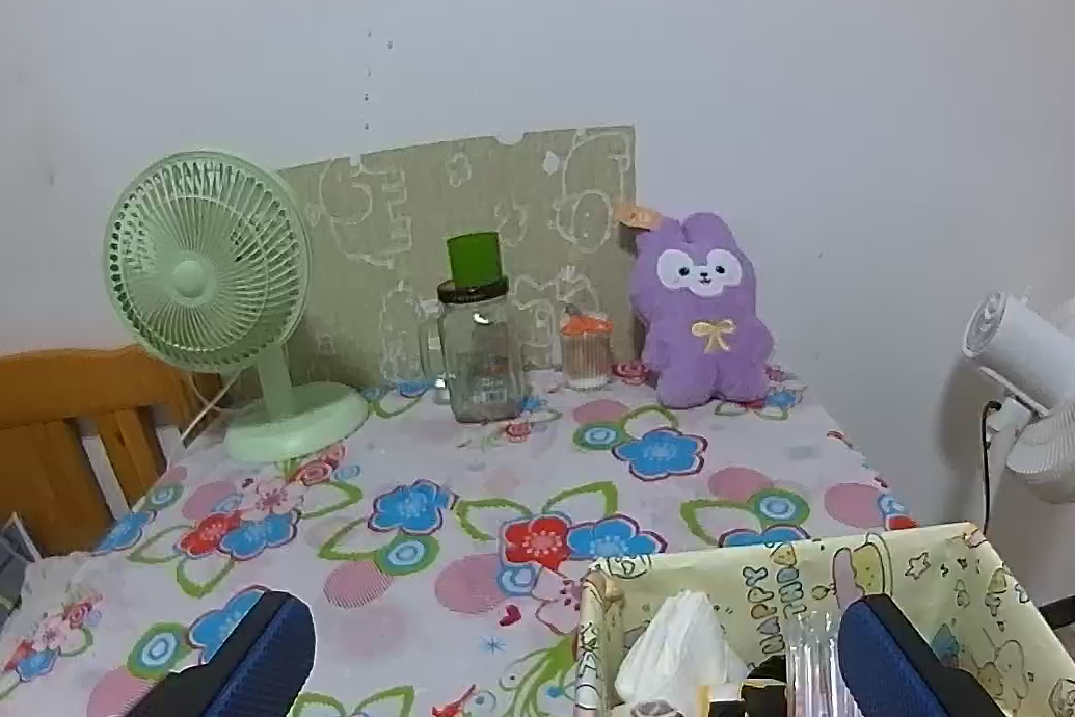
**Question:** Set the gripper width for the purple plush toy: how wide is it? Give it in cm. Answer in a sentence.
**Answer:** The purple plush toy is roughly 11.9 cm across.

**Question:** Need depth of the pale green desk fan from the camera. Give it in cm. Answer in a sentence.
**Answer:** From where the picture was taken, the pale green desk fan is about 47.3 cm away.

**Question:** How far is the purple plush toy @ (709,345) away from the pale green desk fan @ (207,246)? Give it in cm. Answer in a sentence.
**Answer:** A straight line from the purple plush toy @ (709,345) to the pale green desk fan @ (207,246) would be 48.0 cm long.

